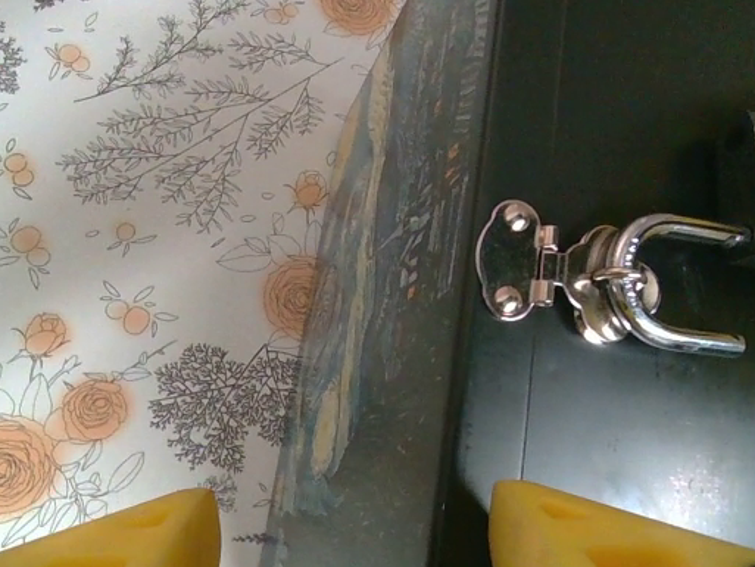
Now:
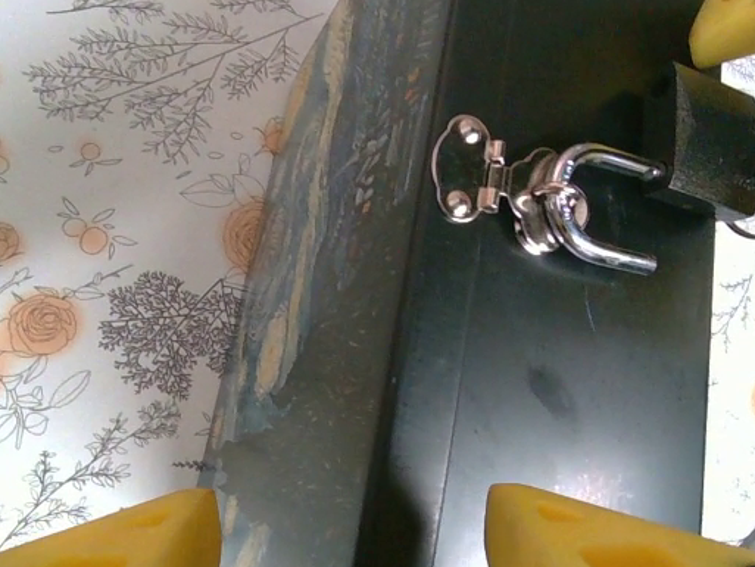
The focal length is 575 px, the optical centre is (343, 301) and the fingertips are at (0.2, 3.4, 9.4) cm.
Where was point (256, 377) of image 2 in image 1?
[312, 451]
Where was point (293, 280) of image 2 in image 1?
[344, 354]
